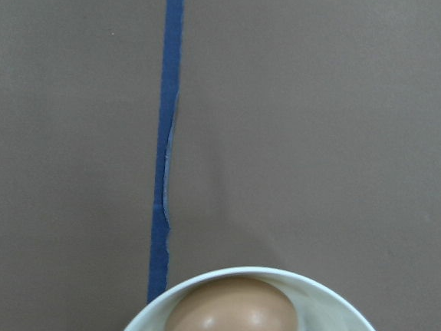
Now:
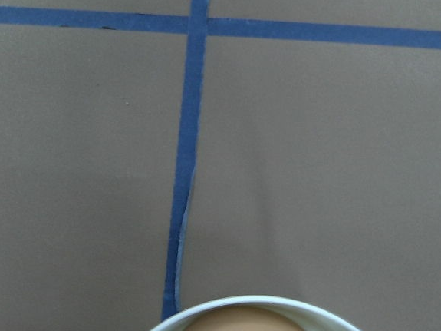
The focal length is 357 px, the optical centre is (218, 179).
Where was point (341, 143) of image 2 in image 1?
[310, 68]
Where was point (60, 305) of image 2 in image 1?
[58, 218]
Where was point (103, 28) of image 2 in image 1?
out of view
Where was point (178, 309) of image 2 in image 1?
[166, 218]
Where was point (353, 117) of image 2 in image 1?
[320, 44]
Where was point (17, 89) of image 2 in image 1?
[7, 22]
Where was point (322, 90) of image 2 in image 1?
[292, 20]
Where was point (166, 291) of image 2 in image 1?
[155, 202]
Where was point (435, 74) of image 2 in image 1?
[393, 5]
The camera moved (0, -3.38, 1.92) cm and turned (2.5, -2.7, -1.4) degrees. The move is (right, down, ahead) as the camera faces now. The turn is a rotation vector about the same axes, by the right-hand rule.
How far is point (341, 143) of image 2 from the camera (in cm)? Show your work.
Match in image 1: (310, 68)
Lens distortion: small
With the camera's turn undone = (310, 68) rotated by (-2.5, 2.7, 1.4) degrees = (329, 86)
Shift in y = 86 − 143 = -57 px
Pixels from centre = 86 − 179 = -93 px
Depth = (focal length × move down − pixels from centre × move ahead) / shift = (357 × (-3.38) − (-93) × 1.92) / (-57) = (-1206.66 − (-178.56)) / (-57) = -1028.1 / (-57) = 18.0 cm
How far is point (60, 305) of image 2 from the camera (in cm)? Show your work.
Match in image 1: (58, 218)
Lens distortion: small
With the camera's turn undone = (58, 218) rotated by (-2.5, 2.7, 1.4) degrees = (76, 229)
Shift in y = 229 − 305 = -76 px
Pixels from centre = 229 − 179 = 50 px
Depth = (focal length × move down − pixels from centre × move ahead) / shift = (357 × (-3.38) − 50 × 1.92) / (-76) = (-1206.66 − 96) / (-76) = -1302.66 / (-76) = 17.1 cm
